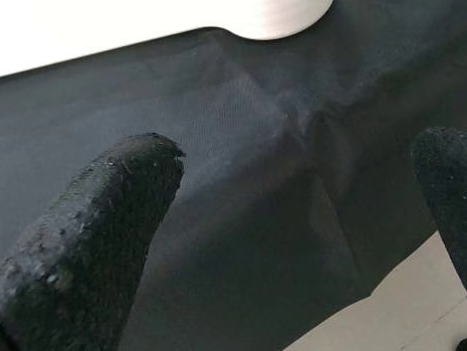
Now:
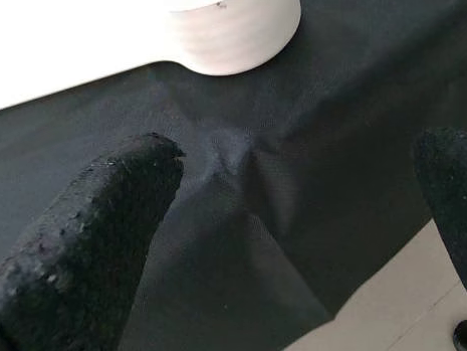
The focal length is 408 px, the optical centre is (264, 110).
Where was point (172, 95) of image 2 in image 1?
[229, 57]
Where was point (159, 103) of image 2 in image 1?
[215, 64]
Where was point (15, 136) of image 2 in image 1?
[69, 87]
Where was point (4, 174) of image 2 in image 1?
[57, 122]
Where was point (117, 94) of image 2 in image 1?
[172, 53]
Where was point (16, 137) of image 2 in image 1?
[70, 88]
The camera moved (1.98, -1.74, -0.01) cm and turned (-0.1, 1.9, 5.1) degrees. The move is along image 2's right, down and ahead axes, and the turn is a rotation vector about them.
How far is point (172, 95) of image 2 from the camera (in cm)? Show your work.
Same point in image 1: (229, 57)
Lens distortion: small
Corrected for the turn = (229, 57) rotated by (0.1, -1.9, -5.1) degrees = (211, 60)
Parallax in x = 211 - 172 = 39 px
Pixels from centre = 211 - 264 = -53 px
Depth = (focal length * move right - pixels from centre * move ahead) / parallax = (408 * 1.98 - (-53) * (-0.01)) / 39 = (807.84 - 0.53) / 39 = 807.31 / 39 = 20.7 cm
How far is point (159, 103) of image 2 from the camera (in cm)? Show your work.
Same point in image 1: (215, 64)
Lens distortion: small
Corrected for the turn = (215, 64) rotated by (0.1, -1.9, -5.1) degrees = (197, 68)
Parallax in x = 197 - 159 = 38 px
Pixels from centre = 197 - 264 = -67 px
Depth = (focal length * move right - pixels from centre * move ahead) / parallax = (408 * 1.98 - (-67) * (-0.01)) / 38 = (807.84 - 0.67) / 38 = 807.17 / 38 = 21.2 cm
